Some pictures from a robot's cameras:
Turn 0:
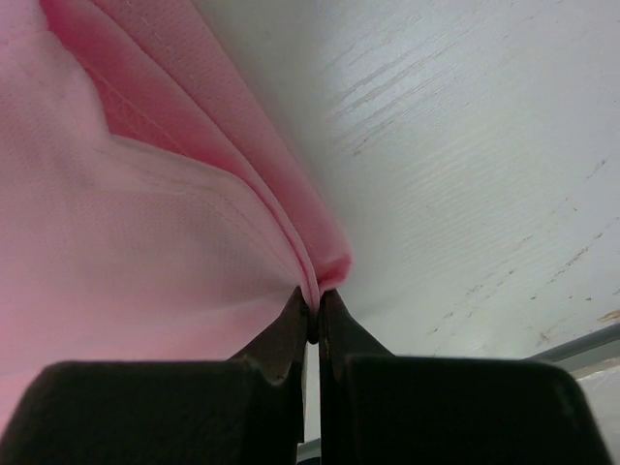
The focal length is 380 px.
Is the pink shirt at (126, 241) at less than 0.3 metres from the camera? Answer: yes
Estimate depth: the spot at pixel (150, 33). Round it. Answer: 0.09 metres
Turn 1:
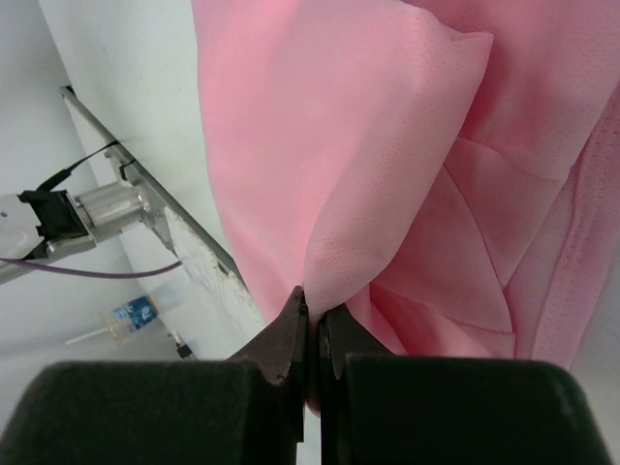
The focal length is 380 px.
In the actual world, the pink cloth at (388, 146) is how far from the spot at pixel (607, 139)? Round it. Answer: 0.06 metres
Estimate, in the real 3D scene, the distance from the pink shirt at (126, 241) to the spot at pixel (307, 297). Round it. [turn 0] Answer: 0.06 metres
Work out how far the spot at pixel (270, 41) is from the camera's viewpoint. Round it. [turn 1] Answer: 0.17 metres
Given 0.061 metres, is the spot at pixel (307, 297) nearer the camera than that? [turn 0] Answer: no
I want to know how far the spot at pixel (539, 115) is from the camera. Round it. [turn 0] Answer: 0.11 metres
